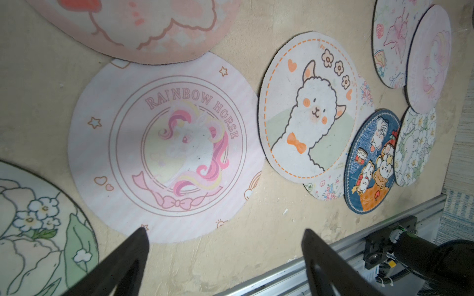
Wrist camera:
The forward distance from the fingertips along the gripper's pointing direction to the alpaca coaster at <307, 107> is 14.7 centimeters.
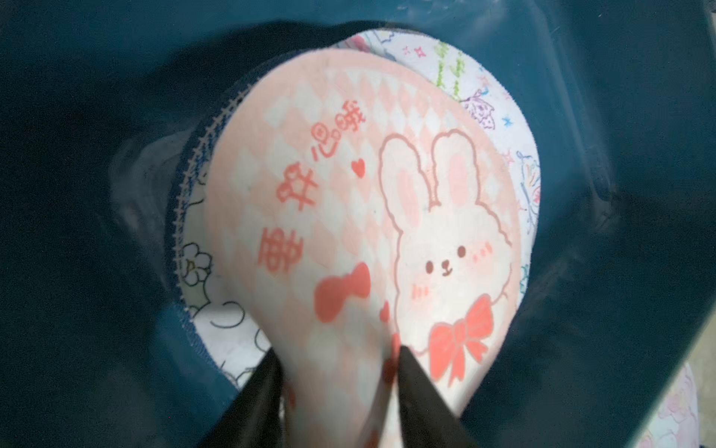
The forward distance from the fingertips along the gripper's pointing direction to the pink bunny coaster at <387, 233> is 3.2 centimeters.
